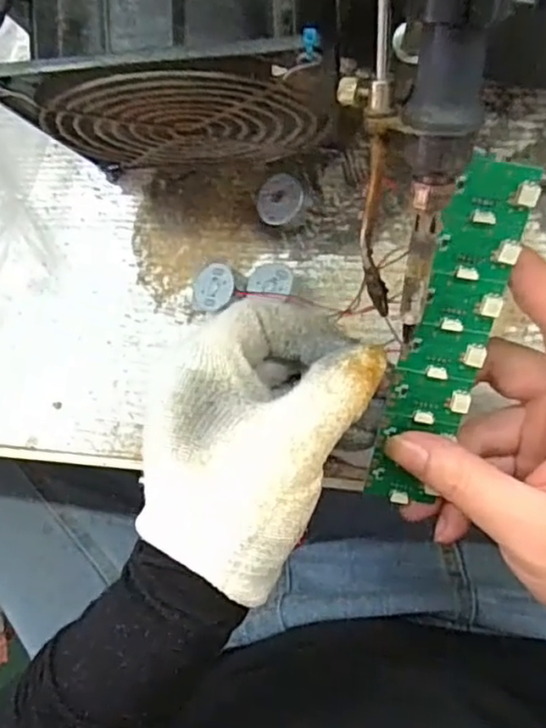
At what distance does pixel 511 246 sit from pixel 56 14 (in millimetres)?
172

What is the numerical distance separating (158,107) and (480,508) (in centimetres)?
19.0

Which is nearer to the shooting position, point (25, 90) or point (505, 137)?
point (25, 90)

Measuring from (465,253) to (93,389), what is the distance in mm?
198

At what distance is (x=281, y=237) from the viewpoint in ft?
1.056

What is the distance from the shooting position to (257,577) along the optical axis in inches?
8.92

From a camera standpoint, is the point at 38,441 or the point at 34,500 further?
the point at 34,500

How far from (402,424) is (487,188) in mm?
94

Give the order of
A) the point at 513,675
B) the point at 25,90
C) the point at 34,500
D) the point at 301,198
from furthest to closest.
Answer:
the point at 34,500 > the point at 513,675 > the point at 301,198 > the point at 25,90

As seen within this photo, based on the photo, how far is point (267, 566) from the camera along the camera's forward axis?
0.227 metres

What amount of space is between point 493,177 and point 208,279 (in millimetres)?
139

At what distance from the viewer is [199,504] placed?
22.3cm

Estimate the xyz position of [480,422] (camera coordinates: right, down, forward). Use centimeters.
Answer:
(8.8, 2.5, 27.8)

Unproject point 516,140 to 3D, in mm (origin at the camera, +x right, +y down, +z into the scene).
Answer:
(113, -103, 309)

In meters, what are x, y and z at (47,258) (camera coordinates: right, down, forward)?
(-0.118, -0.055, 0.336)

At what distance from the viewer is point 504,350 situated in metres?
0.265

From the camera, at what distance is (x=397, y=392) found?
258 mm

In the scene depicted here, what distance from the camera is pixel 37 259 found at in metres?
0.336

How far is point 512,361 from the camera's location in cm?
26.1

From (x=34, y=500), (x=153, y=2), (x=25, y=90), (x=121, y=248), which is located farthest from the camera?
(x=34, y=500)

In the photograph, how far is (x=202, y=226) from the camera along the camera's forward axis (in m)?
0.328

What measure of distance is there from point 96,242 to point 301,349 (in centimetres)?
14.4

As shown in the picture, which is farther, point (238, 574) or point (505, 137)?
point (505, 137)
